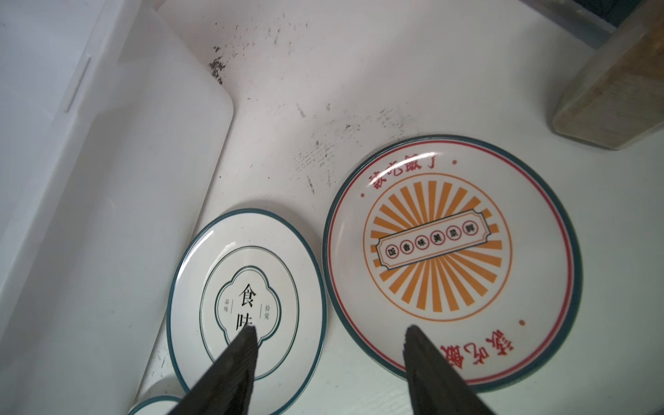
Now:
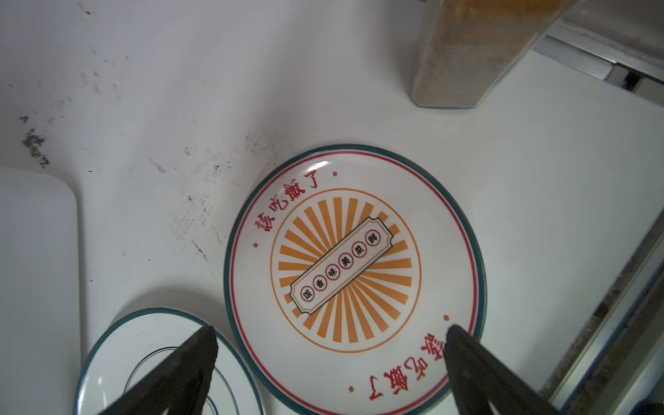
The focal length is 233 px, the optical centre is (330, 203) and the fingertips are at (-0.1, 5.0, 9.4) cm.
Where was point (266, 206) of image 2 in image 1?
[383, 167]
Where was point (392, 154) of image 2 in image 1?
[519, 161]
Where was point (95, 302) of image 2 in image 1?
[217, 194]
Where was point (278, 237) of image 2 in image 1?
[383, 196]
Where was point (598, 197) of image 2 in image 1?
out of view
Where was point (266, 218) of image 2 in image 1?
[379, 178]
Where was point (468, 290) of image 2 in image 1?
[555, 307]
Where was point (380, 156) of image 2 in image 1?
[505, 159]
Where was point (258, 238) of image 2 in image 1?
[366, 191]
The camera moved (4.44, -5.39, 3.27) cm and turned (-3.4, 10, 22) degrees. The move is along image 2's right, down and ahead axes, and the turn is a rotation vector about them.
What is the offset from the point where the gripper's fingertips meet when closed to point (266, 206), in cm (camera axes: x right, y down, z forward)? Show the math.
In image 1: (383, 167)
Lens distortion: small
Without the rotation = (383, 167) rotated by (3.4, -10, -22) degrees = (323, 144)
Shift in y = 144 - 206 = -62 px
Pixels from centre = 144 - 203 = -59 px
Depth = (focal length · move down - pixels from centre · move ahead) / shift = (233 · (-5.39) - (-59) · 3.27) / (-62) = (-1255.87 - (-192.93)) / (-62) = -1062.94 / (-62) = 17.1 cm
Right of the camera = (x - centre x) · depth / focal length = (266 - 330) · 17.1 / 233 = -4.7 cm
Down from the camera = (y - centre y) · depth / focal length = (206 - 203) · 17.1 / 233 = 0.2 cm
Offset = (right, down, depth) - fingertips = (-4.7, 0.2, 17.1) - (-0.1, 5.0, 9.4) = (-4.6, -4.8, 7.7) cm
Would closing now pinch that exact spot? no
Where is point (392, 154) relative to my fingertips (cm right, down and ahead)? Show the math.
In image 1: (519, 161)
Lens distortion: small
Without the rotation = (519, 161) rotated by (3.4, -10, -22) degrees = (435, 97)
Shift in y = 97 - 154 = -57 px
Pixels from centre = 97 - 203 = -106 px
Depth = (focal length · move down - pixels from centre · move ahead) / shift = (233 · (-5.39) - (-106) · 3.27) / (-57) = (-1255.87 - (-346.62)) / (-57) = -909.25 / (-57) = 16.0 cm
Right of the camera ≈ 4.3 cm
Down from the camera ≈ -3.2 cm
Offset = (right, down, depth) - fingertips = (4.3, -3.2, 16.0) - (-0.1, 5.0, 9.4) = (4.4, -8.2, 6.6) cm
Would closing now pinch that exact spot? no
